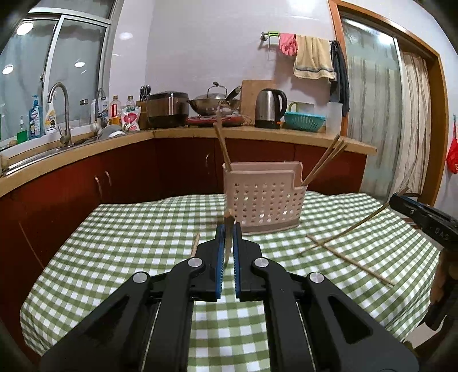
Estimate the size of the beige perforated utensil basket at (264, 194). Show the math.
Actual size ~ 15.7 cm
Opposite edges: (264, 162), (267, 232)
Apparent size = sqrt((267 - 264)**2 + (232 - 162)**2) = 70 px
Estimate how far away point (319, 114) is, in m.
1.081
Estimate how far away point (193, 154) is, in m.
0.847
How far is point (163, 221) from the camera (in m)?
0.415
